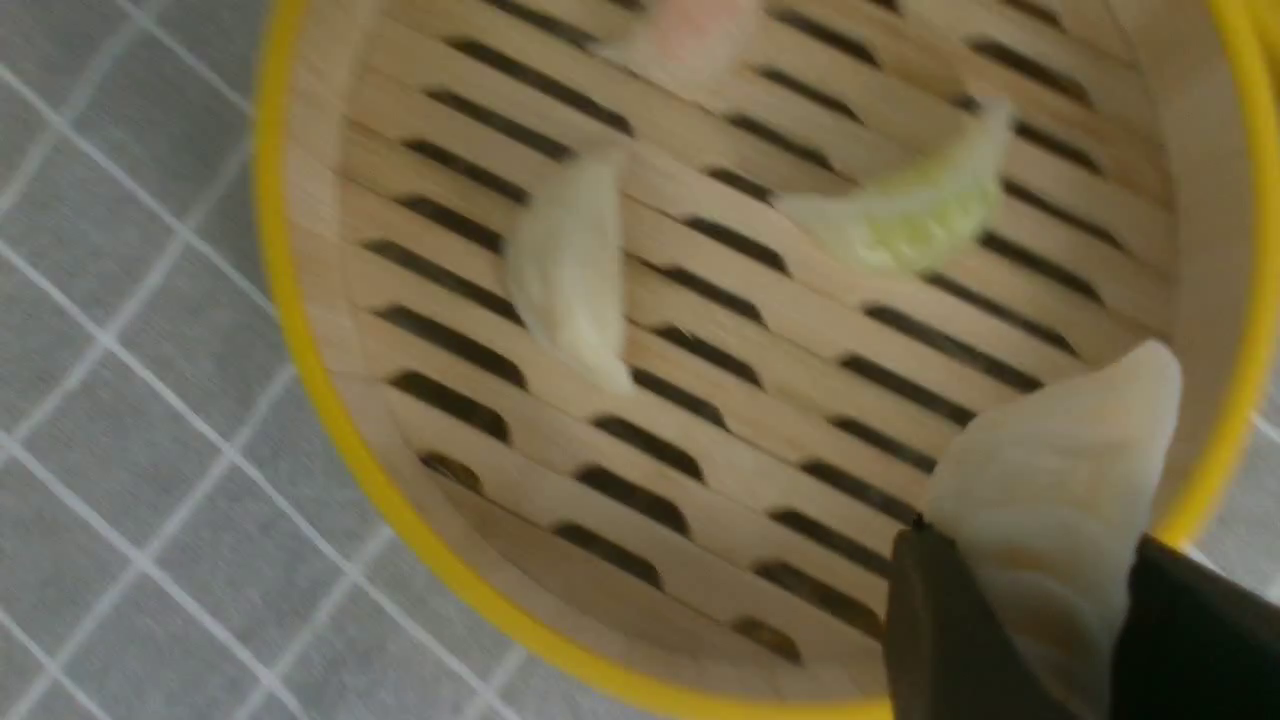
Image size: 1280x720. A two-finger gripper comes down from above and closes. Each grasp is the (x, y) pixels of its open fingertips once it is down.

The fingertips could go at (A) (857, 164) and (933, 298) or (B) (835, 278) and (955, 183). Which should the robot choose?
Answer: A

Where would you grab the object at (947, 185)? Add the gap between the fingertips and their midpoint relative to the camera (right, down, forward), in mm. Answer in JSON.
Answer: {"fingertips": [[891, 357], [903, 78]], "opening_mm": 72, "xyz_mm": [60, -41, 229]}

